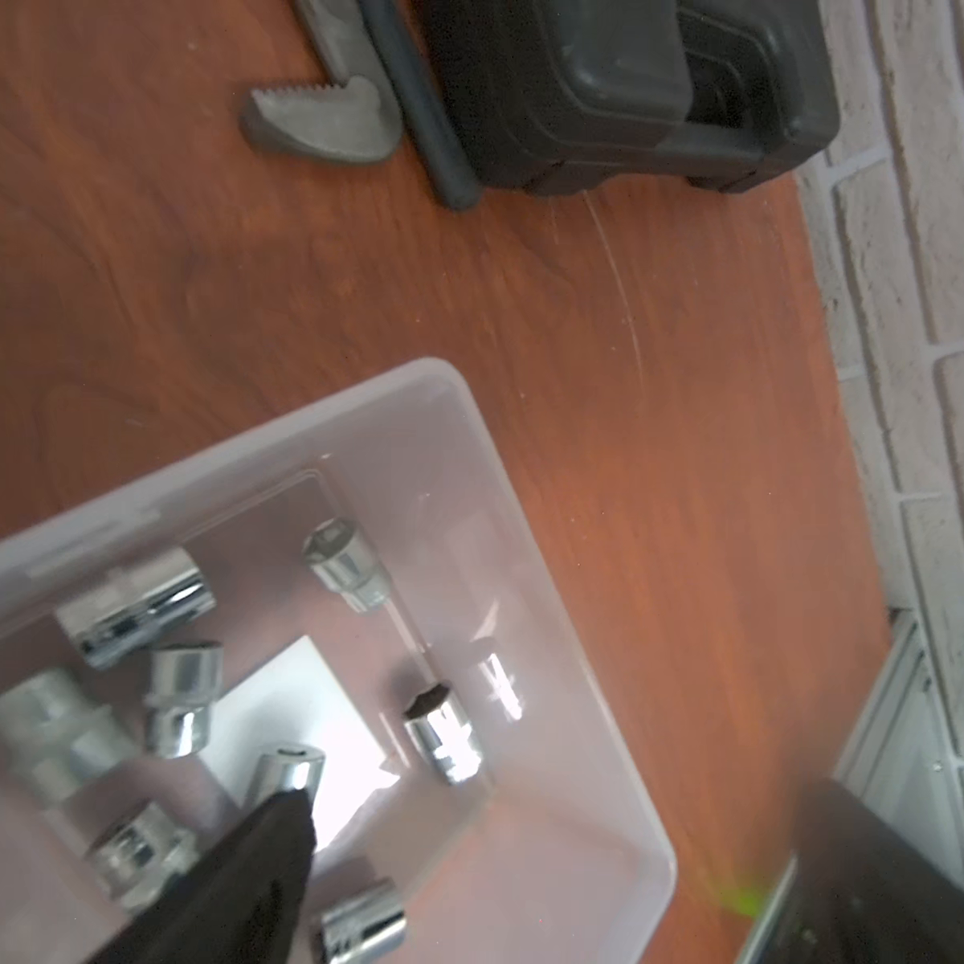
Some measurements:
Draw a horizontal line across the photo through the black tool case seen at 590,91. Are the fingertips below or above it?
Below.

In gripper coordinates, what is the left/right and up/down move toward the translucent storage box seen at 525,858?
1.1 centimeters to the left / 7.9 centimeters down.

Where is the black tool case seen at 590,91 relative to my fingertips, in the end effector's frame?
0.9 centimeters to the right / 11.6 centimeters up / 13.4 centimeters forward.

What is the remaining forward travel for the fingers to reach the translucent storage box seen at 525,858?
3.8 centimeters.

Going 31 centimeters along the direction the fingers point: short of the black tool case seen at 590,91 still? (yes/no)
No.

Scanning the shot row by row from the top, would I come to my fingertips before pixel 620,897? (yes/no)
Yes.

